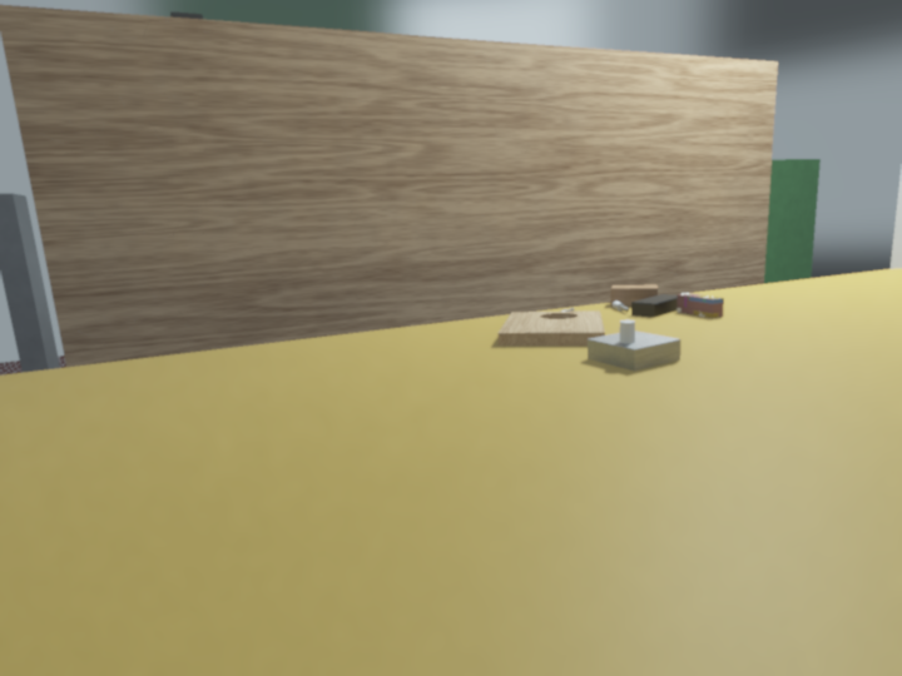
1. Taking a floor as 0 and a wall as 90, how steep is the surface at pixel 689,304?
~90 deg
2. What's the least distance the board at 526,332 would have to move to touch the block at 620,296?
~0.14 meters
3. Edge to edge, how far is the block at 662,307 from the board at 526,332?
~0.07 meters
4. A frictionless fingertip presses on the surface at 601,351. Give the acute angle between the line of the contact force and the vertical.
~90 deg
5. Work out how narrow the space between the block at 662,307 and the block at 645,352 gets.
~0.21 meters
